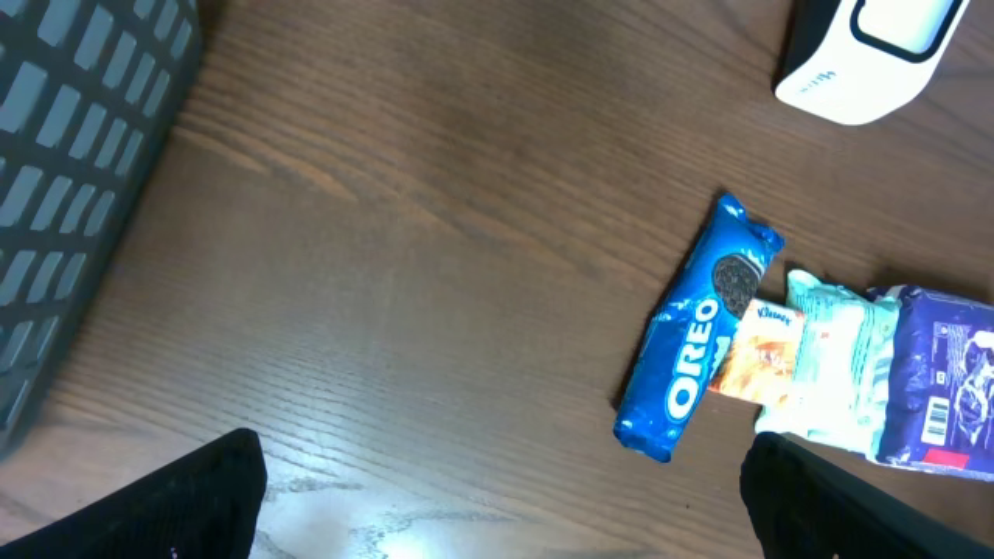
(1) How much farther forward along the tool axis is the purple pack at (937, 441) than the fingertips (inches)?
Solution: I'd say 7.6 in.
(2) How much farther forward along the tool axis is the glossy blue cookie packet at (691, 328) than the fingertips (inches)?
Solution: I'd say 9.0 in.
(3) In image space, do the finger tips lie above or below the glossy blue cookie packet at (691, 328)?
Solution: In the shot, the finger tips are below the glossy blue cookie packet at (691, 328).
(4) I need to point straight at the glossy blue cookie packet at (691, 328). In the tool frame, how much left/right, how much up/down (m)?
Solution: It's 0.133 m right and 0.111 m down.
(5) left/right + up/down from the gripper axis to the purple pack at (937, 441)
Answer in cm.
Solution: You'd move 30.4 cm right and 18.1 cm down.
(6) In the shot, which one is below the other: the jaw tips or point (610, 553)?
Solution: Point (610, 553) appears below the jaw tips in the shot.
